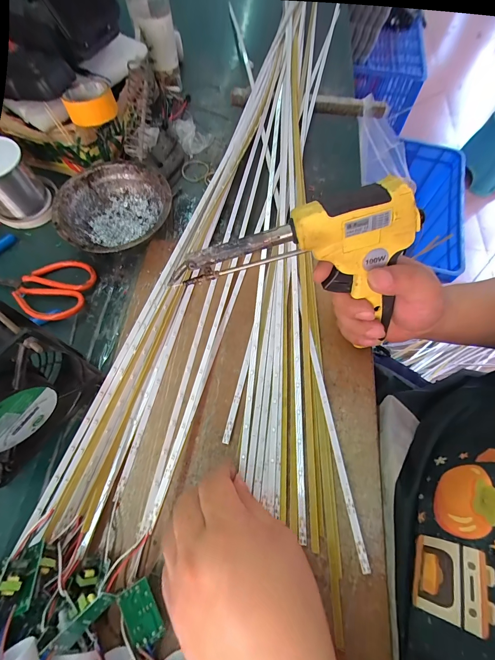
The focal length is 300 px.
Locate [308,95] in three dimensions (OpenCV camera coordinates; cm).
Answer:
(9.2, -35.6, 45.6)

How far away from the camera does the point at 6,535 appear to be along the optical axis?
0.242 meters

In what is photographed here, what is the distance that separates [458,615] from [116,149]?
0.549m

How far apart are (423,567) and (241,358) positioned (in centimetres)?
20.9

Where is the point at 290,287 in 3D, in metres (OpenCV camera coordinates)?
(0.047, -0.046, 0.331)

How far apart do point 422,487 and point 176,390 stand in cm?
22.7

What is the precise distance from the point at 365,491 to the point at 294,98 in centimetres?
52.1

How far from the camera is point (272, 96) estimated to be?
46.1 cm

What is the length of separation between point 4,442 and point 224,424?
16.9cm

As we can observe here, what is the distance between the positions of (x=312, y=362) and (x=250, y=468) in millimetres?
114

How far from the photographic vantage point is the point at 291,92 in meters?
0.449

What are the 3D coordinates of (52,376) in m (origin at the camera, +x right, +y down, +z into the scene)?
(-0.168, 0.040, 0.259)

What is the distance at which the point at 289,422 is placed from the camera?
0.278 m

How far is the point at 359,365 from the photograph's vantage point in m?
0.307

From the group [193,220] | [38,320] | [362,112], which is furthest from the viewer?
[362,112]

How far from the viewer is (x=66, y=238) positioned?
32.0 cm

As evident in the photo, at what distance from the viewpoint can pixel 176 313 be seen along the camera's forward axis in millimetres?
314

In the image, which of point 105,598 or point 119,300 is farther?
point 119,300

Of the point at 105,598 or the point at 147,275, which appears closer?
the point at 105,598

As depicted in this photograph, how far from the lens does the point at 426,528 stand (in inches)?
8.75

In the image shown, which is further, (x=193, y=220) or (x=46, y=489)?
(x=193, y=220)

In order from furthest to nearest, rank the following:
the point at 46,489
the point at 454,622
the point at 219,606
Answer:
the point at 46,489, the point at 454,622, the point at 219,606

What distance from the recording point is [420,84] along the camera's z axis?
59.17 inches
